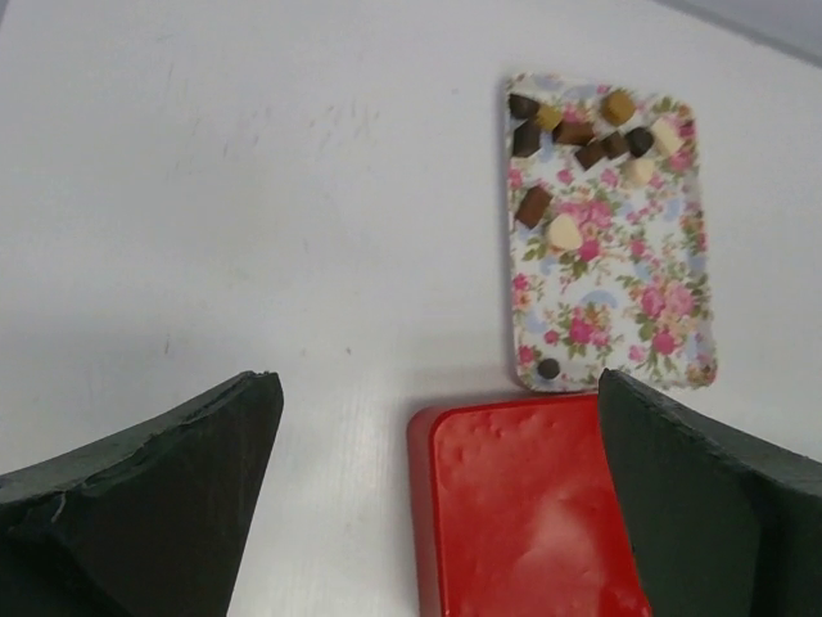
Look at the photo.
The separation between the fingertips and the floral tray at (608, 244) measures 16.6 in.
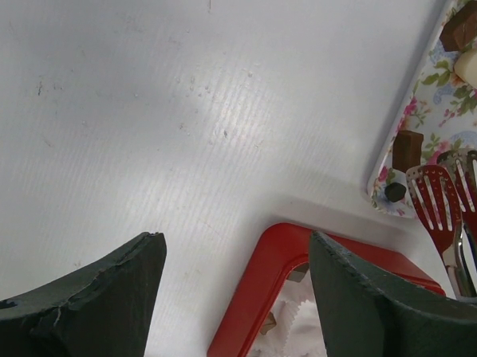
The separation between the fingertips and the floral tray at (464, 117) measures 11.2 in.
